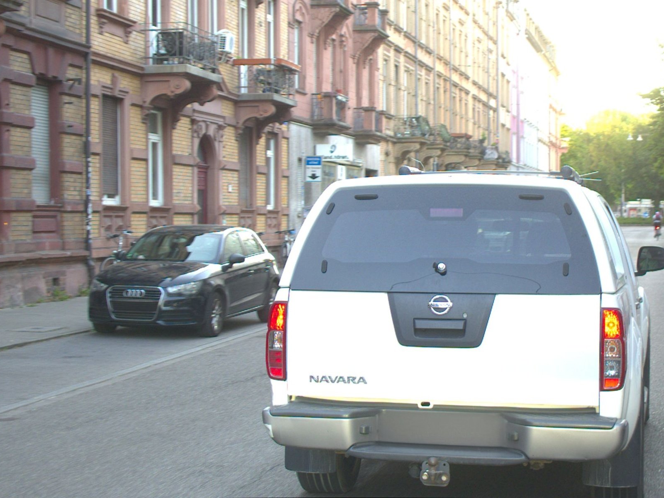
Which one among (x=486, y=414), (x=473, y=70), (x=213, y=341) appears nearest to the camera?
(x=486, y=414)

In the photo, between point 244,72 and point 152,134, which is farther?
point 244,72

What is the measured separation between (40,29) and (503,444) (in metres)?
18.3

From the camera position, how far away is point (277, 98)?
1379 inches

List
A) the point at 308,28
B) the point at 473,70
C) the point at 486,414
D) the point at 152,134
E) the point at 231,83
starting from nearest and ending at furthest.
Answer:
1. the point at 486,414
2. the point at 152,134
3. the point at 231,83
4. the point at 308,28
5. the point at 473,70

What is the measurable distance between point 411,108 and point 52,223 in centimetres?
3460

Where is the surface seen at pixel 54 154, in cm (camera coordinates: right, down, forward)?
(-487, -165, 2501)

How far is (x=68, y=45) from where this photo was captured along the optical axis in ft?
81.4

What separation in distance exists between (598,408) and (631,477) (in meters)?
0.73

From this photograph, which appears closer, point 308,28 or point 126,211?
point 126,211

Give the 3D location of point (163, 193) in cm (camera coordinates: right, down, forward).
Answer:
(-354, -116, 2986)

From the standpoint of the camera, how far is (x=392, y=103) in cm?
5348

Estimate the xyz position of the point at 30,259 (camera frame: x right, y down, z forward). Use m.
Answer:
(-4.86, 0.17, 22.96)

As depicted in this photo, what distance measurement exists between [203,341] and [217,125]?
52.4ft

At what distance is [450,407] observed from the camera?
6.53m

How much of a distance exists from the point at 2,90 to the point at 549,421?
57.5 feet

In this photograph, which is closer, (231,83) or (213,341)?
(213,341)

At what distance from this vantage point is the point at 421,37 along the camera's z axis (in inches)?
2353

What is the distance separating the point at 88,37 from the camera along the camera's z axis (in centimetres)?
2556

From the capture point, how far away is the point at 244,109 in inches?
1376

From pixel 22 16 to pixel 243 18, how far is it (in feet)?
42.4

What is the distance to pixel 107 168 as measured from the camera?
26559 mm

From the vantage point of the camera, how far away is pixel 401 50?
2178 inches
